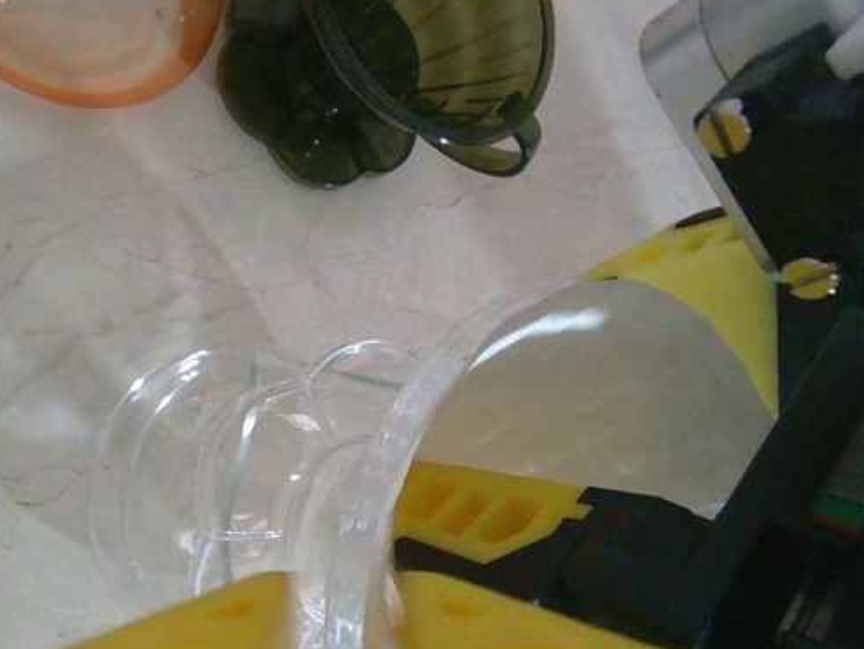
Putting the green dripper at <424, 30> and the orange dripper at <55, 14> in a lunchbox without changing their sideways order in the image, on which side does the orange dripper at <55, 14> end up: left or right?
left
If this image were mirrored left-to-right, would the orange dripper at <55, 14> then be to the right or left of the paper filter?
right
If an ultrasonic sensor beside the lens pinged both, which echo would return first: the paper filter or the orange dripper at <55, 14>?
the paper filter
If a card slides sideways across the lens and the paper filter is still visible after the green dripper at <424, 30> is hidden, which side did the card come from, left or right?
left
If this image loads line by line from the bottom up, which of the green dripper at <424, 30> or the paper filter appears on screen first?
the paper filter
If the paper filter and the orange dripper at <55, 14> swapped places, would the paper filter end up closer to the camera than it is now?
no
